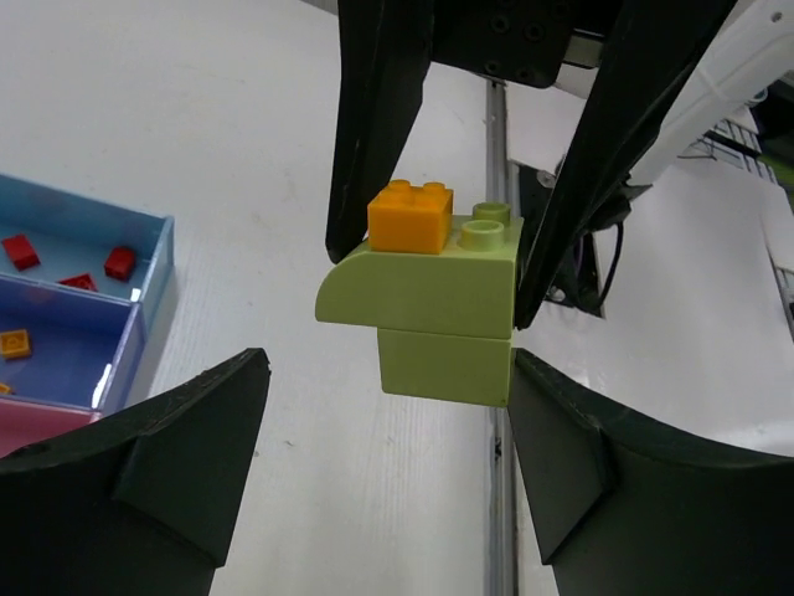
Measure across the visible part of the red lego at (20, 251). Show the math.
Actual span: about 2.4 cm
Edge pixels: (13, 237), (28, 267)
Span in the image = sqrt((28 - 13)^2 + (267 - 237)^2) = 34 px
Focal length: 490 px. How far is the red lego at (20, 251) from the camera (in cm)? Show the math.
Depth = focal length * actual span / span in the image = 490 * 2.4 / 34 = 34.6 cm
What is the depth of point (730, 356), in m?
0.650
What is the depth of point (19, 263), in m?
0.360
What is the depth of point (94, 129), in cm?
44.4
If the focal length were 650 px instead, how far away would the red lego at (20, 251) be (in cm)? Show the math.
Depth = focal length * actual span / span in the image = 650 * 2.4 / 34 = 45.9 cm
